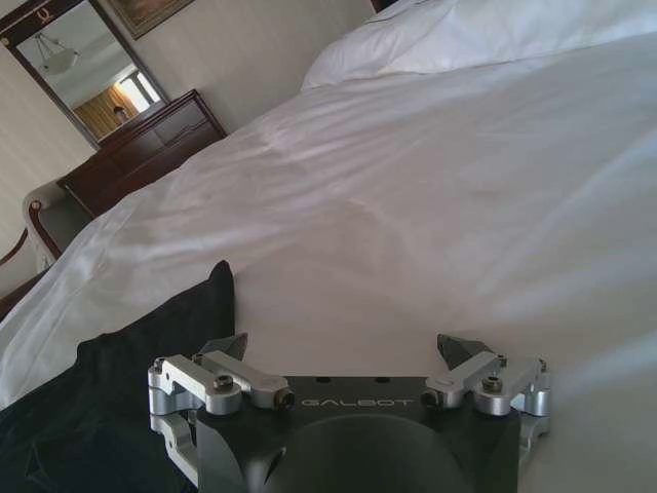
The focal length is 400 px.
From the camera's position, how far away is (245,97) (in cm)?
328.0

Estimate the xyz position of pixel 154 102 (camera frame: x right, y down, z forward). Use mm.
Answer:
(-1320, -1151, 3114)

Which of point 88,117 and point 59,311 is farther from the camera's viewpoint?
point 88,117

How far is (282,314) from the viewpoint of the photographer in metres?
0.287

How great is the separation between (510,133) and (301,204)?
226 millimetres

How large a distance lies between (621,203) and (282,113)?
973 millimetres

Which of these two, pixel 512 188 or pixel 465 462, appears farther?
pixel 512 188

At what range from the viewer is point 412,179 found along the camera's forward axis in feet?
1.111

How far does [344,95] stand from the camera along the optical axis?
78.8 centimetres

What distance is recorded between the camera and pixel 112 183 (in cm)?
284.9

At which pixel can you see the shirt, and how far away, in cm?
(133,359), 33.7 cm

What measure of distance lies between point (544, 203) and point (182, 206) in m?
0.670

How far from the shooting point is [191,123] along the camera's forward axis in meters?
2.837

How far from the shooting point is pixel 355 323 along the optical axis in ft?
0.786

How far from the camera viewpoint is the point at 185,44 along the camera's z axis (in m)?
3.055

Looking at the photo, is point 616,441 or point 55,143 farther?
point 55,143

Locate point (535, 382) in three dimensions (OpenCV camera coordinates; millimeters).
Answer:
(72, 46, 136)

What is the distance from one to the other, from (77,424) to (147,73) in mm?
3301
